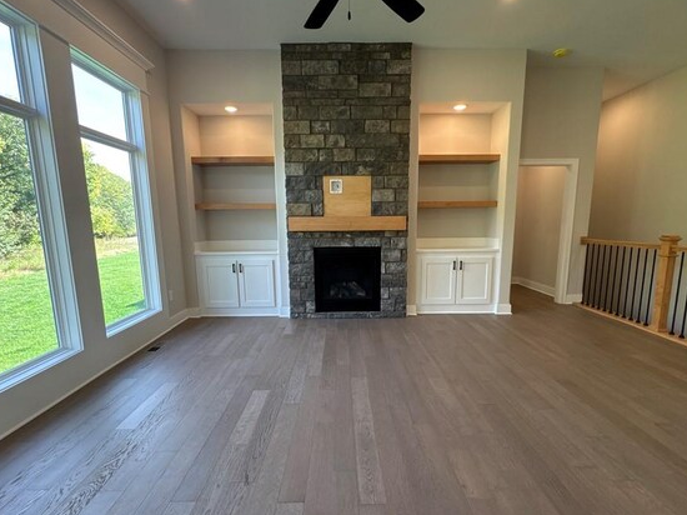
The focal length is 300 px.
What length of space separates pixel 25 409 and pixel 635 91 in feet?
27.8

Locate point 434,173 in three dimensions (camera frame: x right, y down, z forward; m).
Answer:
(1.34, -1.23, 4.55)

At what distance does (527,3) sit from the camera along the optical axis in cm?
305

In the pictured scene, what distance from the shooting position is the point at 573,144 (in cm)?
445

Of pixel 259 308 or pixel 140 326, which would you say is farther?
pixel 259 308

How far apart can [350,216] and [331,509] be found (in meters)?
3.12

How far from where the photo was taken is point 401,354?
2.96 m

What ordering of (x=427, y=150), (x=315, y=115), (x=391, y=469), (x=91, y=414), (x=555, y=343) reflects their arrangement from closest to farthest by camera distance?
(x=391, y=469) < (x=91, y=414) < (x=555, y=343) < (x=315, y=115) < (x=427, y=150)

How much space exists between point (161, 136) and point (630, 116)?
723 cm

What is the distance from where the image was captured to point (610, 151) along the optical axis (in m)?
5.62

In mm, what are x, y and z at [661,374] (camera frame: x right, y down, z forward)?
(2666, 987, 2507)

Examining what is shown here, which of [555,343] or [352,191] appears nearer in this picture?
[555,343]

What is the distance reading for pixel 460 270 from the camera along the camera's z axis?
4200mm

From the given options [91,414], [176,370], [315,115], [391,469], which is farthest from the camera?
[315,115]

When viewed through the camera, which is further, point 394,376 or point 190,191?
point 190,191

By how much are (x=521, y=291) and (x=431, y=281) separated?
231cm

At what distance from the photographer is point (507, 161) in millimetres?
4037

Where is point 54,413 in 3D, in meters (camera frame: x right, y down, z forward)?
(-2.01, 1.08, 2.08)

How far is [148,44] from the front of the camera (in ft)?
11.5

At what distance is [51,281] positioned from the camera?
232cm

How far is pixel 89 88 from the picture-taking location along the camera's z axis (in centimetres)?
280

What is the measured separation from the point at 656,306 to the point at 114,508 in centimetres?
525

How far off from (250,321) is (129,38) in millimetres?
3333
